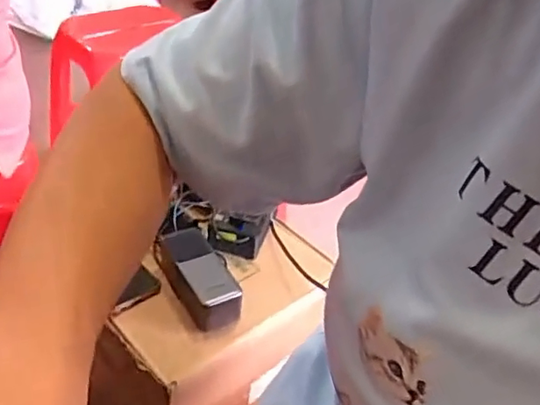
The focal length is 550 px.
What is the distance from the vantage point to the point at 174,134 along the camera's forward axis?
297 millimetres

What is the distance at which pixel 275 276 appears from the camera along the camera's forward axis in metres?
0.739

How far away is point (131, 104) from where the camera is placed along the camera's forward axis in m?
0.300

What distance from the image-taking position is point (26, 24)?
2.217m

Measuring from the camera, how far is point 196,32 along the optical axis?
299 millimetres

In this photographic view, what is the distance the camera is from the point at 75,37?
1.345 metres

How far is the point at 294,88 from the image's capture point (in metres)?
0.264

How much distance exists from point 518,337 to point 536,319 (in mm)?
10

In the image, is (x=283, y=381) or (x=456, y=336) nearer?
(x=456, y=336)

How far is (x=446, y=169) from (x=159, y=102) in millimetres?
149

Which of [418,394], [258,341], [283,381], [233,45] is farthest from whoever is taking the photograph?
[258,341]

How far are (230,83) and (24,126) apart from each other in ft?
2.250

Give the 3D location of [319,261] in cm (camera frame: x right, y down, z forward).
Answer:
(6.4, 7.7, 72.2)

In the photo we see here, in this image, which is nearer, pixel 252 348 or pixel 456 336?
pixel 456 336

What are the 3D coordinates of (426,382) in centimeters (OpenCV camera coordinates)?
(6.8, 7.9, 24.6)

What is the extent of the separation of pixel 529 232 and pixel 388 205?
0.193ft

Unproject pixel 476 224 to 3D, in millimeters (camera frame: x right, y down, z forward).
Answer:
(84, 9, 230)

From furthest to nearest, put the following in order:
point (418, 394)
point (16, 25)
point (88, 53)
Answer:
point (16, 25) > point (88, 53) > point (418, 394)

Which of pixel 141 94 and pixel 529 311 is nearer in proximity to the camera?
pixel 529 311

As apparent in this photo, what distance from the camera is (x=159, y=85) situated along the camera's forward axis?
0.293 meters

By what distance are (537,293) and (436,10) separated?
120 millimetres

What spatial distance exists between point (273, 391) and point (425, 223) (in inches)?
8.55

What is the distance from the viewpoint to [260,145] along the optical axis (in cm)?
28.8
